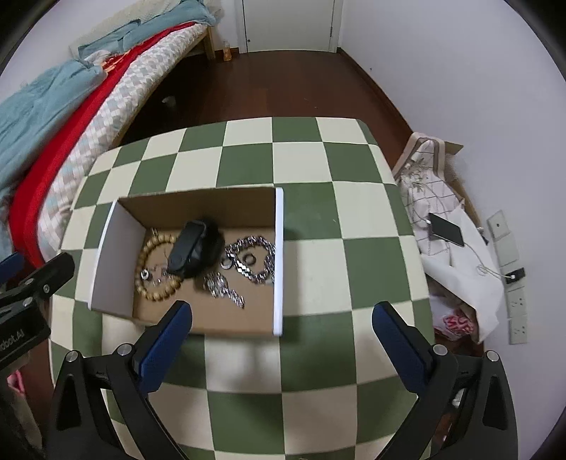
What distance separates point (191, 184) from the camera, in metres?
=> That's 0.272 m.
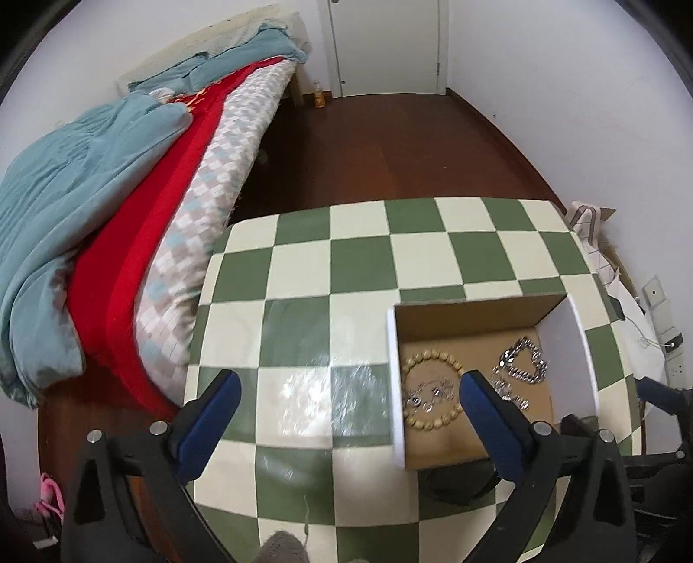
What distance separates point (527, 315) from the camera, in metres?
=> That's 0.219 m.
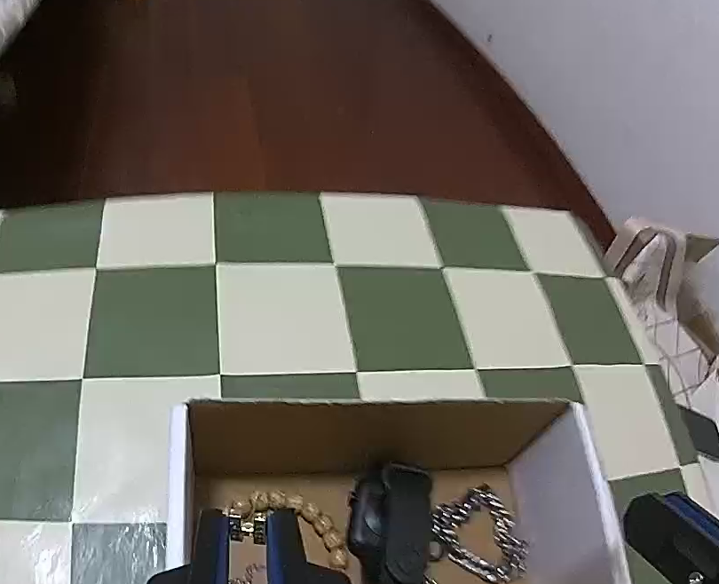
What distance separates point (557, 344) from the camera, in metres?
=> That's 0.355 m.
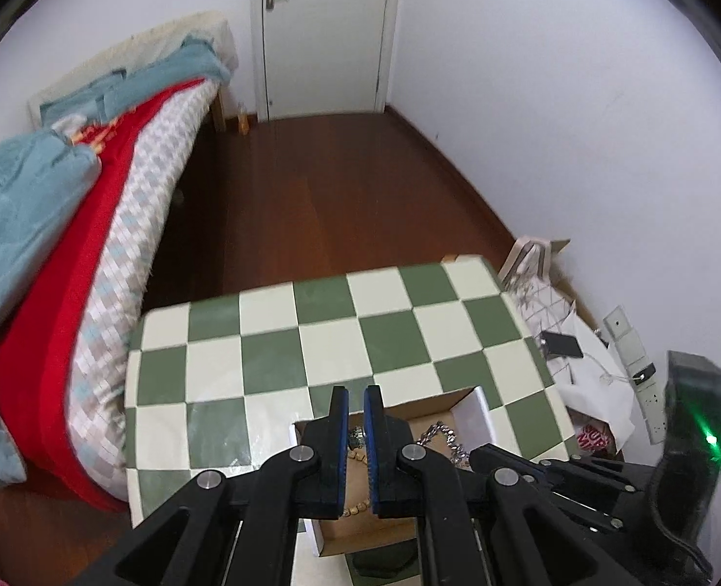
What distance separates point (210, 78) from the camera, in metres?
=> That's 1.138 m.
